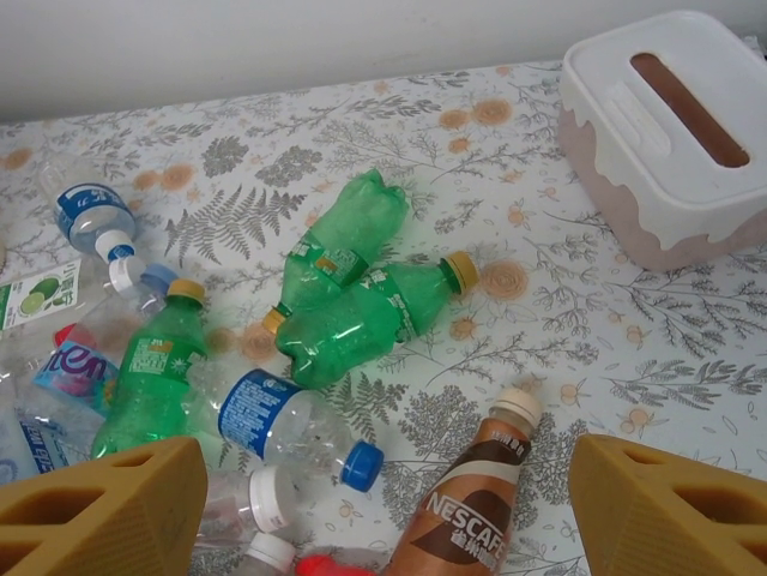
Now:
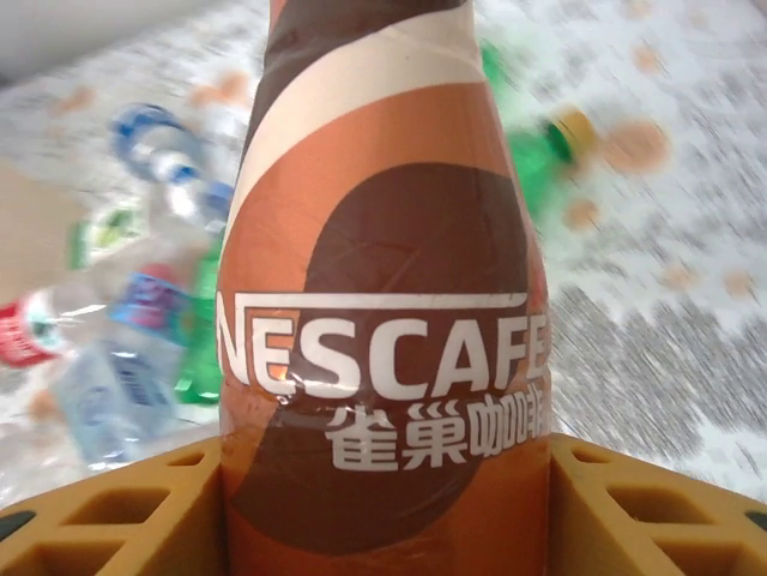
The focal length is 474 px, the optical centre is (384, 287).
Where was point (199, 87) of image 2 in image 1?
[144, 169]
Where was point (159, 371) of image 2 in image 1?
[71, 438]
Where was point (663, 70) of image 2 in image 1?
[527, 224]
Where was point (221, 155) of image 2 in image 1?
[158, 236]
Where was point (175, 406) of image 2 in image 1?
hidden
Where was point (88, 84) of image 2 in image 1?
[25, 146]
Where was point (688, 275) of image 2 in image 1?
[536, 382]
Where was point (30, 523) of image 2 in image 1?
on the gripper
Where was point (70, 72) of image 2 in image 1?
[6, 131]
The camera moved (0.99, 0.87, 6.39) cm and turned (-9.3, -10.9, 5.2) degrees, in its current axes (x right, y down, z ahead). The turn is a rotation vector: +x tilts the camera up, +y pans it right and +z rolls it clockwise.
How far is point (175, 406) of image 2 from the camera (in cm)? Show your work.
In image 1: hidden, so can't triangulate
Depth by eye ~ 37.2 cm
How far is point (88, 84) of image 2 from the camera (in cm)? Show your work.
In image 1: (25, 146)
Lens distortion: small
Without the rotation = (25, 146) rotated by (9.3, 10.9, -5.2) degrees = (123, 108)
Disparity in x = 123 - 88 = 35 px
Pixels from centre = 123 - 384 = -261 px
Depth = (focal length * move right - pixels from centre * move ahead) / disparity = (474 * 0.99 - (-261) * 6.39) / 35 = (469.26 - (-1667.79)) / 35 = 2137.05 / 35 = 61.1 cm
